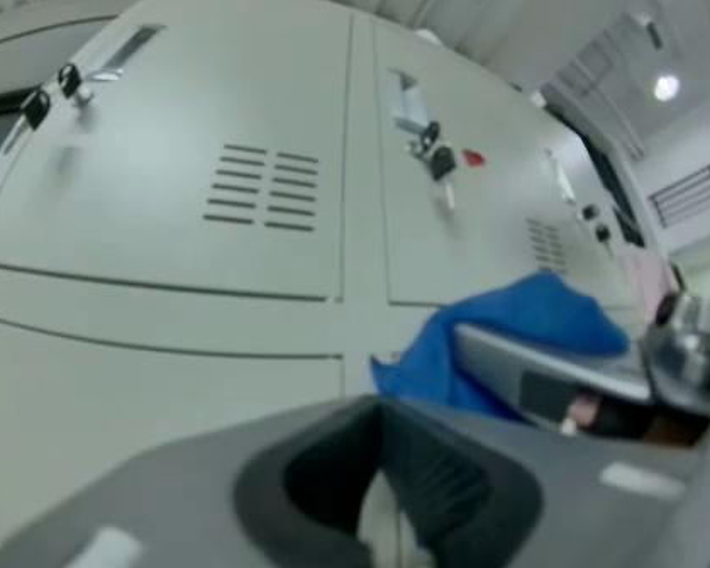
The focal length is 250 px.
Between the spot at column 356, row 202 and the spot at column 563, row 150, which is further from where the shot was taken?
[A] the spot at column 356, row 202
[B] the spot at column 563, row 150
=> [B]
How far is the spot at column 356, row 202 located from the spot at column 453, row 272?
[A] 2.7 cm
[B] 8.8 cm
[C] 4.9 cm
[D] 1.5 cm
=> [B]
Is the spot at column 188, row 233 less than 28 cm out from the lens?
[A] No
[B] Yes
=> [B]
